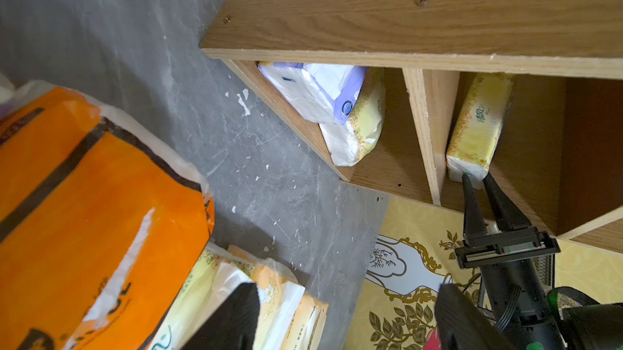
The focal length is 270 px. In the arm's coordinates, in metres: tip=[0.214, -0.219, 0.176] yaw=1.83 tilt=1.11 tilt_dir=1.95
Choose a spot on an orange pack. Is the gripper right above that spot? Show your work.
Orange pack: at (85, 219)
Spot straight below the gripper: (174, 222)
Error right in the image: about -0.030 m
Error up in the image: about 0.023 m
Image right, in the arm's axes = (cos(yaw), sin(yaw)) = (cos(1.83), sin(1.83)) = (-0.256, 0.967)
Image up, in the arm's axes = (-sin(yaw), cos(yaw)) = (-0.967, -0.256)
Move = error right * image right + error up * image up = -0.030 * (-0.256, 0.967) + 0.023 * (-0.967, -0.256) = (-0.015, -0.035) m
Target = tip + move = (0.214, -0.219) + (-0.015, -0.035) = (0.199, -0.254) m
Distance to move = sqrt((-0.015)^2 + (-0.035)^2) = 0.038 m
Lined up (within 0.02 m)? 0.038 >= 0.02, so no
